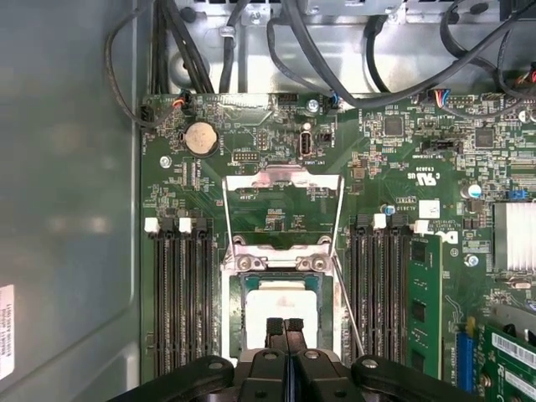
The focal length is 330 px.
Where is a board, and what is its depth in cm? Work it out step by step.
Pixel: (404, 161)
Edge pixels: (140, 237), (492, 240)
Size in the image = √((492 − 140)² + (240 − 237)²) = 352 px
Real size ≈ 22.4 cm
Depth = focal length × real size ÷ size in the image = 330 × 22.4 ÷ 352 = 21.0 cm
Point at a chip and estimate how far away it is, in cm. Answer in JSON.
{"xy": [394, 125], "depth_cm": 21.2}
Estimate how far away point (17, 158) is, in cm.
11.3
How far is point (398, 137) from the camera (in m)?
0.212
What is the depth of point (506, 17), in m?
0.166
